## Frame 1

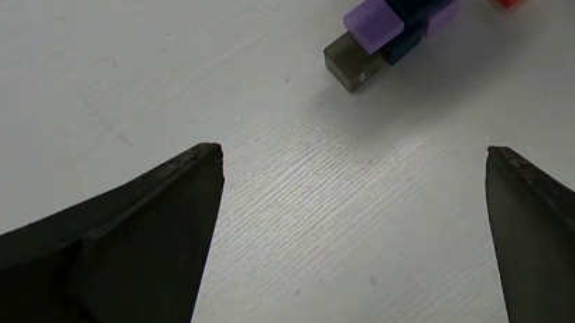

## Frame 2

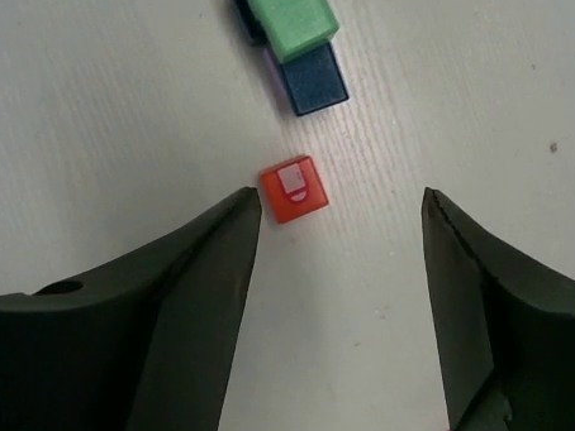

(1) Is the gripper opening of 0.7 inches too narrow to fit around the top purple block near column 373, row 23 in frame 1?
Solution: Yes
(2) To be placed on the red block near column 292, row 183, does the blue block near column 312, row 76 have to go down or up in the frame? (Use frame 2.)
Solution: Down
